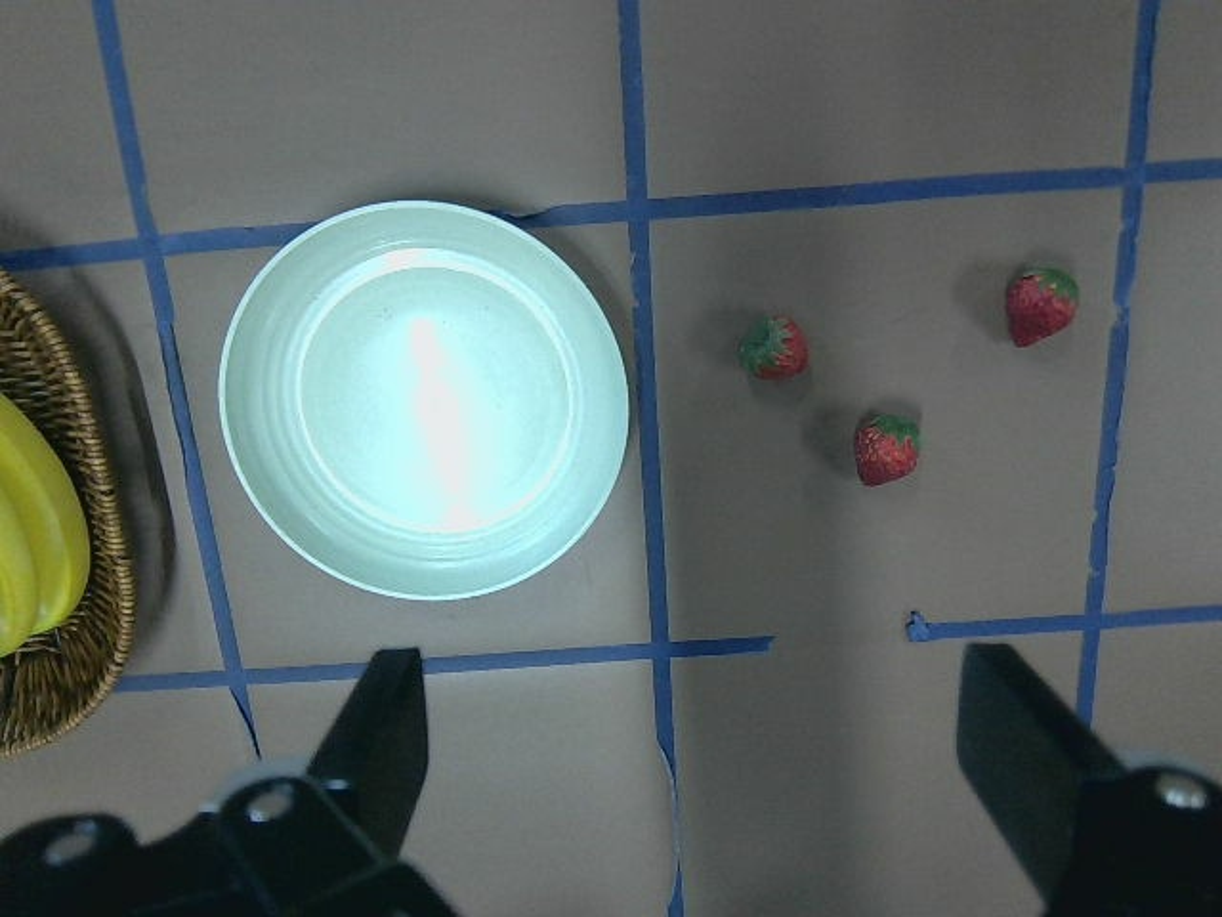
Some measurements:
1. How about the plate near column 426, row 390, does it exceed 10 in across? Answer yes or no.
no
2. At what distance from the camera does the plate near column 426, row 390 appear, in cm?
Depth: 44.8 cm.
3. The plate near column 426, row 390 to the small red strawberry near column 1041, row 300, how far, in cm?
About 29.9 cm, straight-line.
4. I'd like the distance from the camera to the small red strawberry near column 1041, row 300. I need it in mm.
About 418 mm.
